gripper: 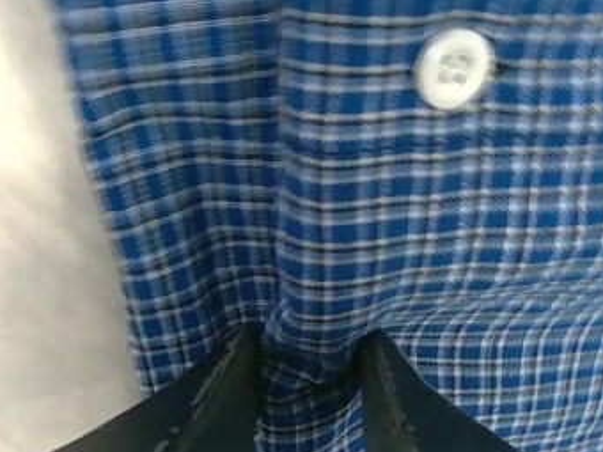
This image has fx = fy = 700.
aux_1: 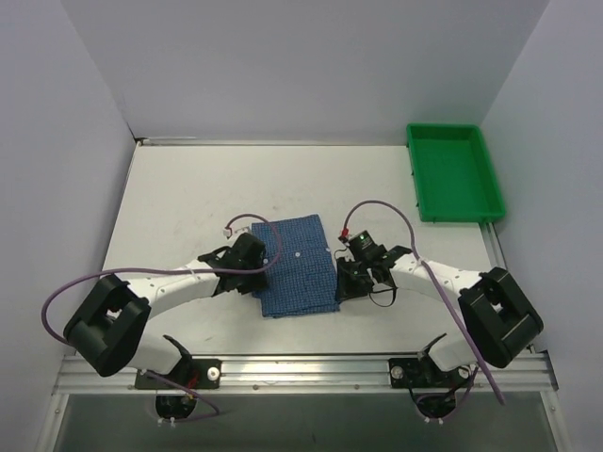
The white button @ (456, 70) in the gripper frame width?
16 millimetres
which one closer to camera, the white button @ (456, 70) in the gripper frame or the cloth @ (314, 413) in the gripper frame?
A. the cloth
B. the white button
B. the white button
